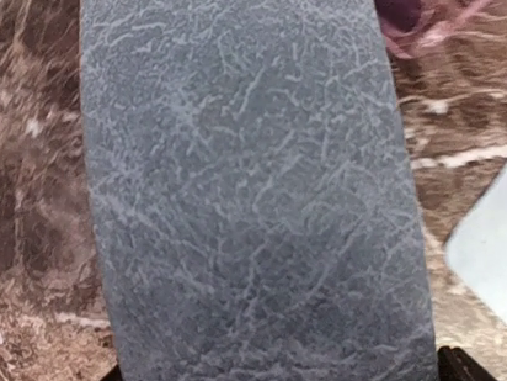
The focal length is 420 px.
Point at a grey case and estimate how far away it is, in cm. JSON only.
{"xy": [257, 221], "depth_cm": 7.9}
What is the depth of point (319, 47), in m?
0.086
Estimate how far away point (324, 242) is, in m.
0.079
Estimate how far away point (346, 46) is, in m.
0.086
